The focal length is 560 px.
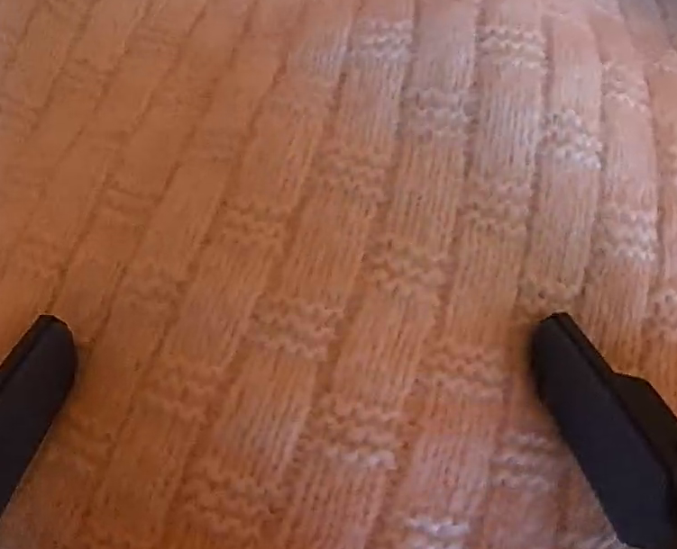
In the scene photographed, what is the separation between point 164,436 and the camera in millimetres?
88

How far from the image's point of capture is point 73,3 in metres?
0.13

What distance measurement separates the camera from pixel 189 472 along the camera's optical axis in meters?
0.09

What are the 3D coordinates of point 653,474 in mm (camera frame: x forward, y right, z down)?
(62, 41, 28)

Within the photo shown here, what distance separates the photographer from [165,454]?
3.42 inches

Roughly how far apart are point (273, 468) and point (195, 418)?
0.02 metres

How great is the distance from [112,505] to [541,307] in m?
0.08

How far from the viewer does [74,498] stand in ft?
0.27

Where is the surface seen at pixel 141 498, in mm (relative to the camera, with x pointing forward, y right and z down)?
(83, -31, 38)

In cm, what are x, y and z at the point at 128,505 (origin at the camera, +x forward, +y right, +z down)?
(8.3, -3.3, 4.0)

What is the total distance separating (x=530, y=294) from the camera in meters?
0.10

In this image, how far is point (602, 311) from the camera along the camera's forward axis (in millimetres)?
97

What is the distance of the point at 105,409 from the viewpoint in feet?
0.29

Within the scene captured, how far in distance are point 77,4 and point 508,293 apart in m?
0.13

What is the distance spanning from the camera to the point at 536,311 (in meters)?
0.10
